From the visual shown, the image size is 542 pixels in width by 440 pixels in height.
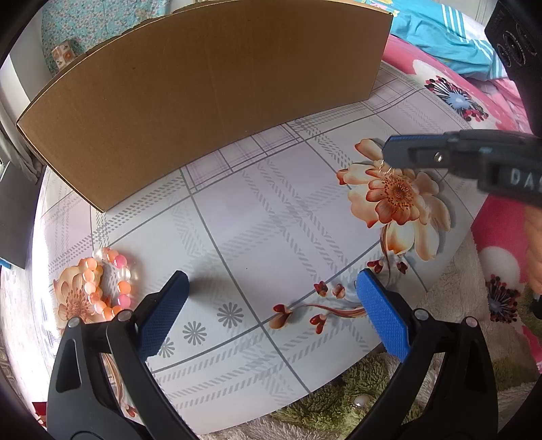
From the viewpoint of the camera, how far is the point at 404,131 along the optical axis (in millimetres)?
174

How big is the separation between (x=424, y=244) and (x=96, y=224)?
10.35 inches

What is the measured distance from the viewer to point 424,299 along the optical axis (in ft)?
0.341

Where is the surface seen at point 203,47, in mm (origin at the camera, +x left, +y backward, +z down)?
(38, -81, -92)

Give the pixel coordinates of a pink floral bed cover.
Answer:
(501, 237)

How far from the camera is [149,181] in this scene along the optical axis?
144mm

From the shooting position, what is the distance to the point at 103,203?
128 mm

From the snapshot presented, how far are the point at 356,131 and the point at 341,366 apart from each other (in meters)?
0.187

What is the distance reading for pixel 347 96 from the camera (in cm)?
17.8

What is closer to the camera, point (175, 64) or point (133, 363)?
point (133, 363)

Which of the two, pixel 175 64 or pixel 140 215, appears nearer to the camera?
pixel 175 64

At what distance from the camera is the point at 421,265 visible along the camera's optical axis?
0.376 ft

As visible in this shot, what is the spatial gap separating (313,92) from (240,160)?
0.286 ft

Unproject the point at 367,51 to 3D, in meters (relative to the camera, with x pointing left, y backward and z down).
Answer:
(-0.086, -0.130, -0.149)

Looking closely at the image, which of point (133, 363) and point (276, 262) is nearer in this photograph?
point (133, 363)

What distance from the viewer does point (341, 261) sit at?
0.120 m

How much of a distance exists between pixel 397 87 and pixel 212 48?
241 millimetres

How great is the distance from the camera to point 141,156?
0.121 m
